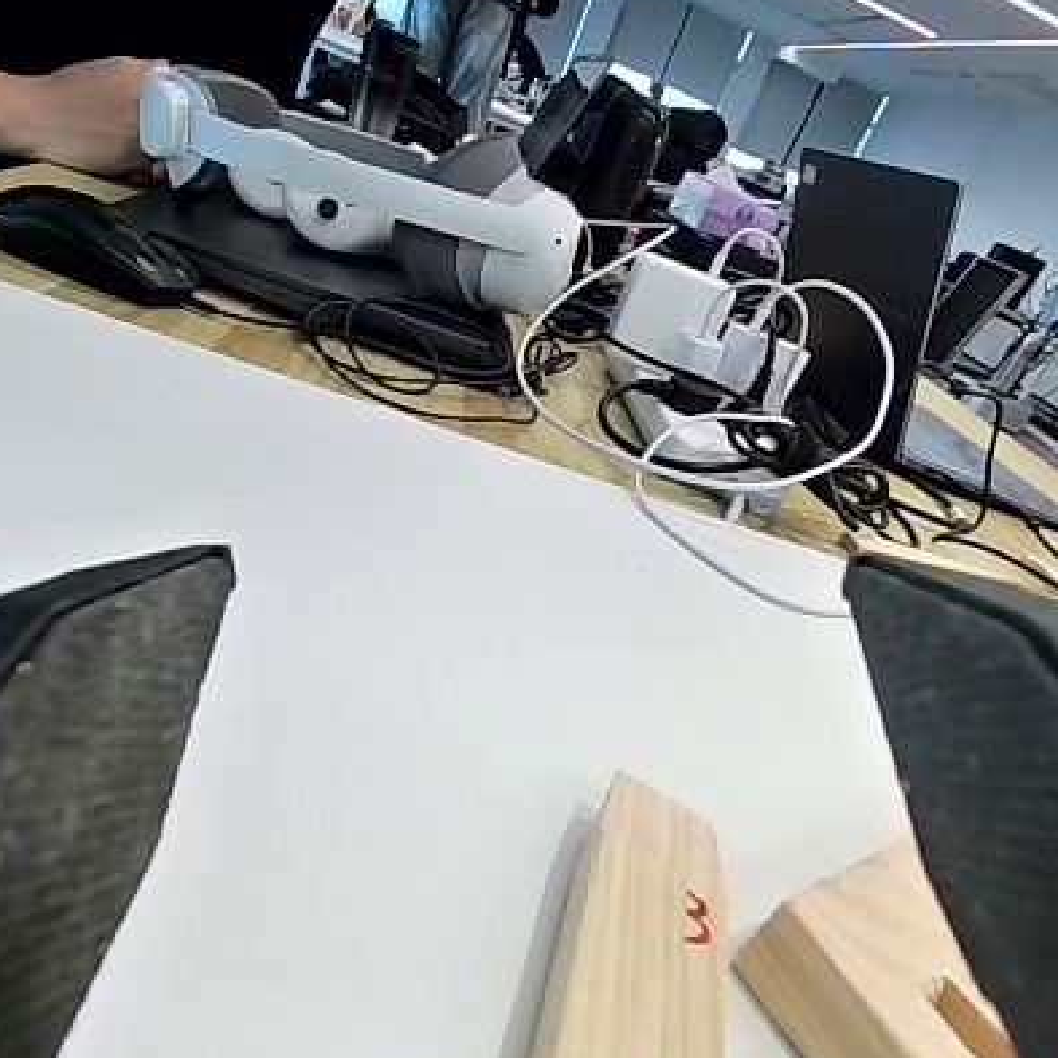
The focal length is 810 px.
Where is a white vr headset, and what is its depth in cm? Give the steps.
Pixel: (476, 232)
Edge pixels: (140, 142), (578, 240)
Apparent size = sqrt((578 - 140)^2 + (240 - 142)^2) = 449 px
Physical size ≈ 27.7 cm
Distance from the camera = focal length * physical size / apparent size = 810 * 27.7 / 449 = 50.0 cm
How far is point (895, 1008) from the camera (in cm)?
18.8
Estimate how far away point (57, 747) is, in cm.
6.4
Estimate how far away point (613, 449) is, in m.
0.525
